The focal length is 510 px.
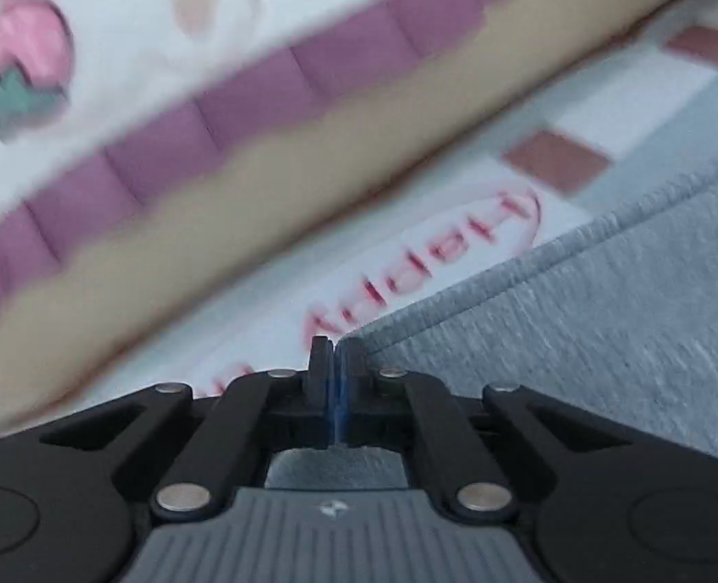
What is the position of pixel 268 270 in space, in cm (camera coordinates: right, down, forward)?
(-5.7, -1.3, 32.5)

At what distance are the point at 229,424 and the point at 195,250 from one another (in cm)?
25.8

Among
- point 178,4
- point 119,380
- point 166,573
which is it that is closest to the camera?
point 166,573

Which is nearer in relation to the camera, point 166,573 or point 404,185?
point 166,573

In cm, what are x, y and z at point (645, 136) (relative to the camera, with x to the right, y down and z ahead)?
(17.2, -8.7, 26.5)

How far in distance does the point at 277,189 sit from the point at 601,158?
0.661ft

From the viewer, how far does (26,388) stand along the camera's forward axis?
320mm

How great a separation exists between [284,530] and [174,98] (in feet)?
0.863

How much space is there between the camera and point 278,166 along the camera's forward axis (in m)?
0.318

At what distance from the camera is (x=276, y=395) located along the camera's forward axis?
0.104 meters

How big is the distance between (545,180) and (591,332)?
0.136 metres

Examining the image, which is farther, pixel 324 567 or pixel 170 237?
pixel 170 237

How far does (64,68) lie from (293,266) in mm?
180

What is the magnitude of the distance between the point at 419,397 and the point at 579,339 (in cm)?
9.5

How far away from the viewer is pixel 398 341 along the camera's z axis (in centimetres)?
17.0

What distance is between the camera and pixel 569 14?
348 mm

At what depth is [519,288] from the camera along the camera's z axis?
17.7 cm

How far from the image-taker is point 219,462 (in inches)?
2.85

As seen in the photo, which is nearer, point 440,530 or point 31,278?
point 440,530

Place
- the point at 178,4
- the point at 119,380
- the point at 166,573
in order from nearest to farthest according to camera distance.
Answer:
1. the point at 166,573
2. the point at 178,4
3. the point at 119,380

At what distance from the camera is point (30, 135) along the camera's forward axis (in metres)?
0.238

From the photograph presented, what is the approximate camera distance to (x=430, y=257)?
0.275 metres

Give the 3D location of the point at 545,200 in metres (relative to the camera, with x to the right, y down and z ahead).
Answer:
(0.102, -0.048, 0.267)
